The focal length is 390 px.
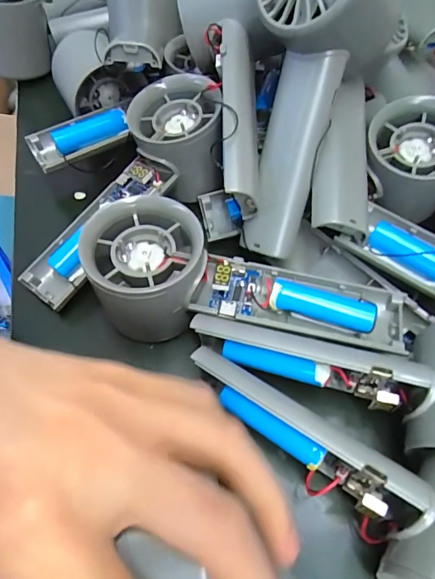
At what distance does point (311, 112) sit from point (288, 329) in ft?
0.368

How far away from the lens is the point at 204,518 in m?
0.103

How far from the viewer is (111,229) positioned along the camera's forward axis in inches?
7.73

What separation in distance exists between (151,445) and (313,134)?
6.70 inches

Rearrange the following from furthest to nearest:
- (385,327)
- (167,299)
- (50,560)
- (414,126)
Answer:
(414,126), (385,327), (167,299), (50,560)

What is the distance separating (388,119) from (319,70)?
61 millimetres

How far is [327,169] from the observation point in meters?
0.210

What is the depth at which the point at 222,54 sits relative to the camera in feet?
0.708

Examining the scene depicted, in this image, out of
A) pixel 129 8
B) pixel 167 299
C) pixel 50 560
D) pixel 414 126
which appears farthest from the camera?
pixel 129 8

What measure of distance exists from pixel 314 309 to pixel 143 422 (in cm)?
10.4

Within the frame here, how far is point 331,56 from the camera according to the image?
0.195 metres

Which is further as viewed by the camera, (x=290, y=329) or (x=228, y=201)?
(x=228, y=201)

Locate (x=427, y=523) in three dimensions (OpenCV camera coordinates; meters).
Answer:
(0.073, 0.081, 0.137)

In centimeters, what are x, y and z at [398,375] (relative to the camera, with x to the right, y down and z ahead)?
(7.5, 3.6, 16.4)

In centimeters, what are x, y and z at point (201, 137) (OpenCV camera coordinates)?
(-0.9, -8.4, 21.9)

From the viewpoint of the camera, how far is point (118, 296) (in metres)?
0.172

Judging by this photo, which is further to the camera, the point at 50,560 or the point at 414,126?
the point at 414,126

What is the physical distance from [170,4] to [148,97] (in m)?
0.124

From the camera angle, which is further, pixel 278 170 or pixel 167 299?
pixel 278 170

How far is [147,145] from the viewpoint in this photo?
22.5cm

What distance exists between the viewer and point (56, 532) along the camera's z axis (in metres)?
0.095

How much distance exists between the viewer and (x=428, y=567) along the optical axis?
127 millimetres
